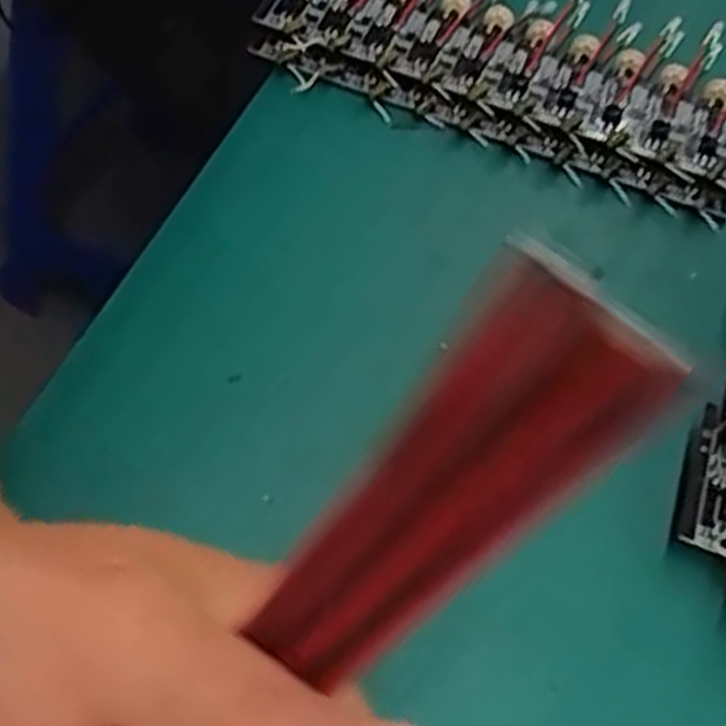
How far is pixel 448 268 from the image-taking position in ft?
1.089

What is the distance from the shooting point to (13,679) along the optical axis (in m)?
0.148

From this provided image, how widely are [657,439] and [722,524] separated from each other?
0.031 metres

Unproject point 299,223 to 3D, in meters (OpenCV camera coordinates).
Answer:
(-0.020, -0.044, 0.325)

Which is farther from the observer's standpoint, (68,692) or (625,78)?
(625,78)

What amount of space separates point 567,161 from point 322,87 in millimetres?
84

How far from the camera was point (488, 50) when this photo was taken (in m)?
0.347

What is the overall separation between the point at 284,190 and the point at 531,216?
0.261 ft

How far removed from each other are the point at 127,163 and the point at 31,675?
106.8 centimetres

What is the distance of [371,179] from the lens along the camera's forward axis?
1.101ft

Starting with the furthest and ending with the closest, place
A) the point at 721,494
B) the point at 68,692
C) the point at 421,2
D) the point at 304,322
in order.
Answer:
1. the point at 421,2
2. the point at 304,322
3. the point at 721,494
4. the point at 68,692

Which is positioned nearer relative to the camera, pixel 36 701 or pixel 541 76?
pixel 36 701

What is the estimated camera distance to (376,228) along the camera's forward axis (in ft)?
1.089

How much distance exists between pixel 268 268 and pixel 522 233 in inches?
3.23

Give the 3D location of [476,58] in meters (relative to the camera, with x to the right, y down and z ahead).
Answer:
(0.037, -0.101, 0.341)

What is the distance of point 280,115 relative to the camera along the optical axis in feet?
1.109

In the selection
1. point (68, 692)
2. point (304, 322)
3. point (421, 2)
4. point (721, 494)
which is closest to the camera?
point (68, 692)

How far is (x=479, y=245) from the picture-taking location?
1.090 ft

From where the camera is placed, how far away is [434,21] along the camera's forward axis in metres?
0.351

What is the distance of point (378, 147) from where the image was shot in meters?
0.338

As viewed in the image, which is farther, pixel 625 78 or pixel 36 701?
pixel 625 78

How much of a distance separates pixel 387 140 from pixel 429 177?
18mm

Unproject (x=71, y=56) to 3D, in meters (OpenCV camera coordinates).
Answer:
(-0.261, -0.276, 0.929)
